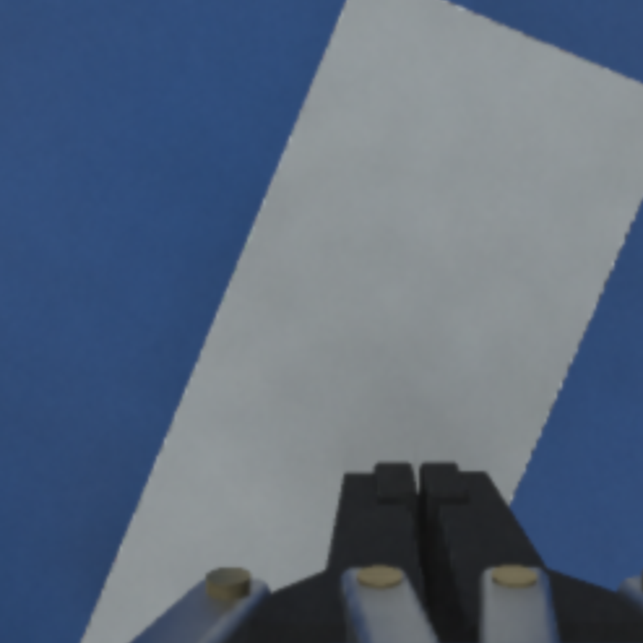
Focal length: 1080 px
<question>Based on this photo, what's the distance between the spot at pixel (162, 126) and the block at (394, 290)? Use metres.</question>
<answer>About 0.058 metres.</answer>
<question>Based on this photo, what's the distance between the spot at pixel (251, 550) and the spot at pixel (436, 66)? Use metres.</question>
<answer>About 0.081 metres.</answer>
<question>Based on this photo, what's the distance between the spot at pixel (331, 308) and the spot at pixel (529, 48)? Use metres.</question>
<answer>About 0.050 metres.</answer>
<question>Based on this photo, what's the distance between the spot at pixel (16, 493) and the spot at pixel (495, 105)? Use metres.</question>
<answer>About 0.116 metres.</answer>
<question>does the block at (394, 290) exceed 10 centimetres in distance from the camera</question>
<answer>yes</answer>
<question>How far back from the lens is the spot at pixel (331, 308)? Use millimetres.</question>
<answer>About 168 millimetres from the camera.</answer>
